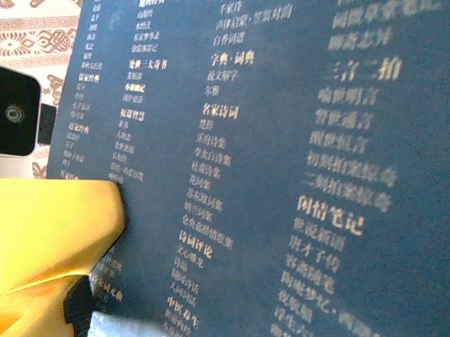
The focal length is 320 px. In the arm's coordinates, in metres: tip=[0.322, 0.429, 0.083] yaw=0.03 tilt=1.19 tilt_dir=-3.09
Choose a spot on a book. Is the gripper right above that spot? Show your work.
Book: pixel (268, 250)
Going straight down, the gripper lands at: (199, 287)
Gap right in the picture ≈ 0.024 m
Gap up in the picture ≈ 0.032 m
Picture right, in the arm's axes = (cos(yaw), sin(yaw)) = (cos(0.03), sin(0.03)) = (1.000, 0.030)
Picture up, in the arm's axes = (-sin(yaw), cos(yaw)) = (-0.030, 1.000)
Move = gap right × picture right + gap up × picture up = 0.024 × (1.000, 0.030) + 0.032 × (-0.030, 1.000) = (0.023, 0.033) m
Target = tip + move = (0.322, 0.429) + (0.023, 0.033) = (0.345, 0.462) m
Length of the move = √(0.023² + 0.033²) = 0.040 m
Lined up (within 0.02 m)? 0.040 ≥ 0.02, so no
